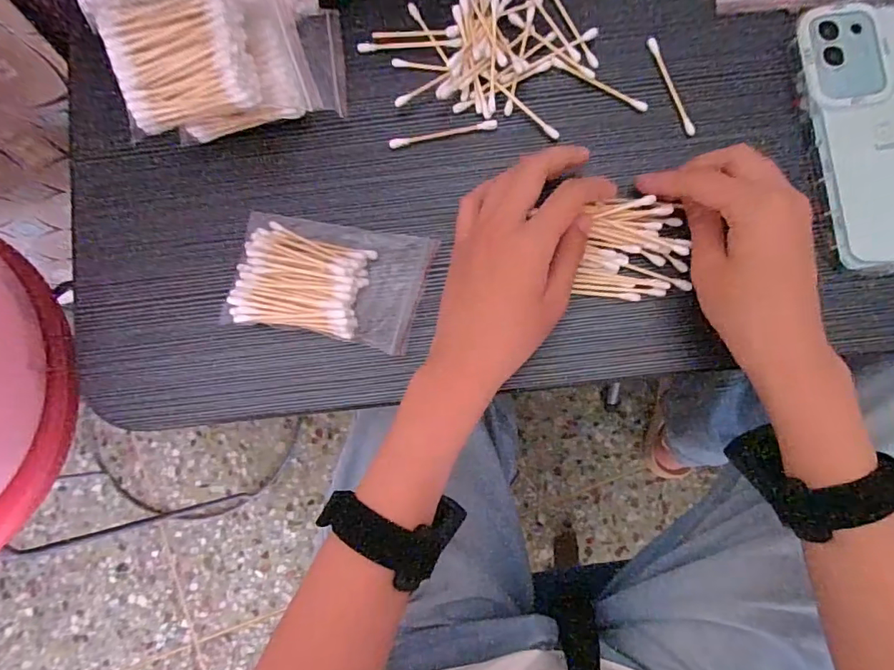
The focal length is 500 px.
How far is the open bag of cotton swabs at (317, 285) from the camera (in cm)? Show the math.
Opposite edges: (238, 263), (419, 299)
True size ≈ 11.5 cm
Apparent size = √((419 − 238)² + (299 − 263)²) = 185 px
Distance = focal length × true size / apparent size = 500 × 11.5 / 185 = 31.1 cm
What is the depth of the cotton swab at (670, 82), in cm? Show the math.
Opposite edges: (648, 37), (693, 137)
True size ≈ 7.0 cm
Apparent size = √((693 − 648)² + (137 − 37)²) = 110 px
Distance = focal length × true size / apparent size = 500 × 7.0 / 110 = 31.8 cm
